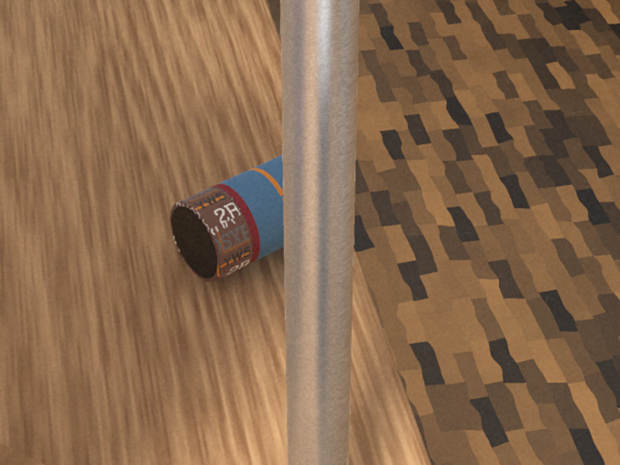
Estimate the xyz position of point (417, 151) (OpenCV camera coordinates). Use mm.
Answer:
(116, -88, 1569)

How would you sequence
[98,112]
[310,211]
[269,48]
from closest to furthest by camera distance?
[310,211], [98,112], [269,48]

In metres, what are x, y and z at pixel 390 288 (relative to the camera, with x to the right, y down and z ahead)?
(0.078, 0.054, 1.388)

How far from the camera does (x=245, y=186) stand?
430 mm

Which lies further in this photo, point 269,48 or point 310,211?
point 269,48

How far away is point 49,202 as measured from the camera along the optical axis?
46.7 cm

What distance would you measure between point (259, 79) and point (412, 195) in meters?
0.989

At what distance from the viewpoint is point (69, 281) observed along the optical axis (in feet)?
1.430

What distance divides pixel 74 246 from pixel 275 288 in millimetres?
66

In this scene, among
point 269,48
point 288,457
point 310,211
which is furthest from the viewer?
point 269,48

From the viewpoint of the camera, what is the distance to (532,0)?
72.19 inches

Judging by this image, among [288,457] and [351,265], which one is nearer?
[351,265]

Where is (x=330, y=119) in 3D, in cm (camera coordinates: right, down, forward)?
(0.4, -1.9, 24.2)

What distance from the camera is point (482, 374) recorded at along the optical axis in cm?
129.4

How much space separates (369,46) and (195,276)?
4.369 feet

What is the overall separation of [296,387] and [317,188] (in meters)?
0.049

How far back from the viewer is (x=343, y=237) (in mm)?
260

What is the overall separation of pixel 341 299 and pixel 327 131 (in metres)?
0.039

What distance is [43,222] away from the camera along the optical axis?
459 mm

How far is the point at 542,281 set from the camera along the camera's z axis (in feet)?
4.580

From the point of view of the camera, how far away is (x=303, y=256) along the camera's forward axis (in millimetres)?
261

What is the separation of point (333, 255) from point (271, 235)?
0.559 ft
